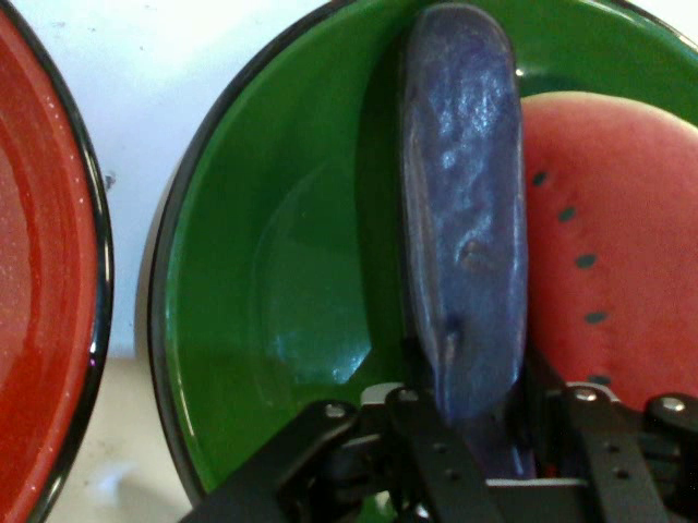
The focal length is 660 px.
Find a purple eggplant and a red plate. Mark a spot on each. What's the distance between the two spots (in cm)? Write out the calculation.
Purple eggplant: at (465, 207), depth ≈ 17.1 cm
Red plate: at (38, 327), depth ≈ 18.1 cm
Difference across the image ≈ 11.9 cm
Depth difference = 18.1 - 17.1 = 1.0 cm
Distance = √(difference across the image² + depth difference²) = √(11.9² + 1.0²) = 11.9 cm
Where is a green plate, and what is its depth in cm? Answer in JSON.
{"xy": [233, 327], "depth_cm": 19.6}
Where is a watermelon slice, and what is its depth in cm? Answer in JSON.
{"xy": [600, 229], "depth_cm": 20.5}
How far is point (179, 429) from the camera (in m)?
0.171
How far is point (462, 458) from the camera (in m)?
0.108
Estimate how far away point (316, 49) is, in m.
0.201
